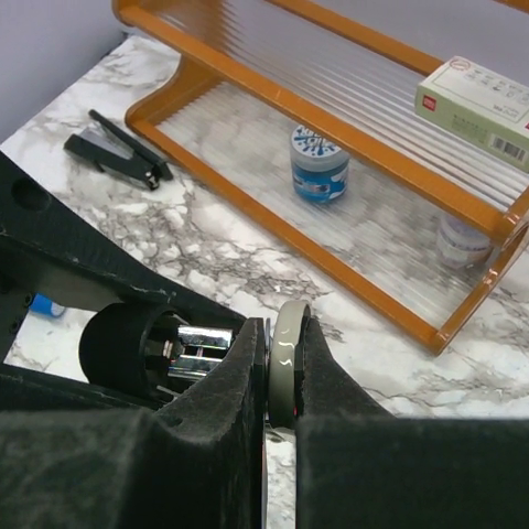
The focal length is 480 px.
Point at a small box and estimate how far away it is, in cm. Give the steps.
Pixel: (492, 110)
Edge pixels: (474, 143), (507, 78)
Apparent size = √((507 - 474)² + (143 - 78)²) = 73 px
Physical size ≈ 5.9 cm
Distance from the camera = focal length × physical size / apparent size = 480 × 5.9 / 73 = 38.8 cm
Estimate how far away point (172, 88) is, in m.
0.645
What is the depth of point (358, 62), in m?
0.472
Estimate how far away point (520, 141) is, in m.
0.360
